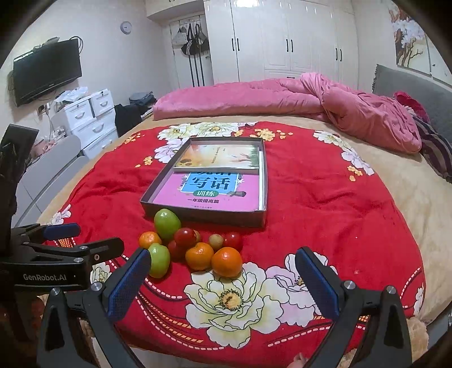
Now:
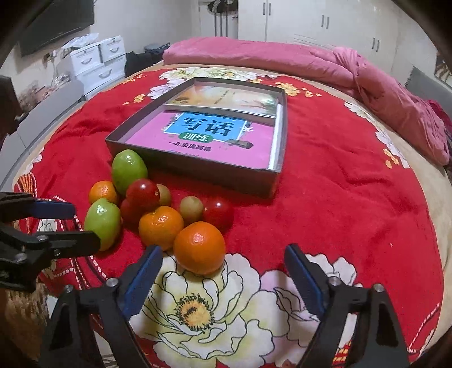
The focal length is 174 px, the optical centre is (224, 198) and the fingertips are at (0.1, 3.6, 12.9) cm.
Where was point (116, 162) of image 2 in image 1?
[158, 218]
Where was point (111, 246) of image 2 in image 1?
[165, 273]
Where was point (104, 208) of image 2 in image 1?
[159, 249]
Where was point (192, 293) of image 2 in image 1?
[227, 289]
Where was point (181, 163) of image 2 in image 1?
[204, 215]
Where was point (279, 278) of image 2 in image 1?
[276, 270]
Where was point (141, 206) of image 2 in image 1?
[186, 244]
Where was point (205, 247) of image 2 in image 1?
[231, 260]
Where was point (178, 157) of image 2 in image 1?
[199, 210]
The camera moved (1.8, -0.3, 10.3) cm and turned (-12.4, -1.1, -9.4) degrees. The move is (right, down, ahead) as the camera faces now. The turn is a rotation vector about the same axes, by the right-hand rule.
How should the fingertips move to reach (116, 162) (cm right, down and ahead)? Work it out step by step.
Same point in image 1: (158, 218)
Lens distortion: too large to triangulate
Depth ≈ 16.0 cm
Right of the camera ≈ -11.7 cm
Down from the camera ≈ -3.8 cm
From the fingertips = (right, down, depth) - fingertips = (-11.7, -3.8, 16.0) - (0.1, 3.6, 12.9) = (-11.8, -7.4, 3.1) cm
Between the fingers? no
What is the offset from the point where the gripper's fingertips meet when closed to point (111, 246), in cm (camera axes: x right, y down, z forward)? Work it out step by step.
Same point in image 1: (165, 273)
Lens distortion: too large to triangulate
Depth ≈ 13.9 cm
Right of the camera ≈ -11.0 cm
Down from the camera ≈ 4.7 cm
From the fingertips = (right, down, depth) - fingertips = (-11.0, 4.7, 13.9) - (0.1, 3.6, 12.9) = (-11.1, 1.1, 1.0) cm
Between the fingers? no
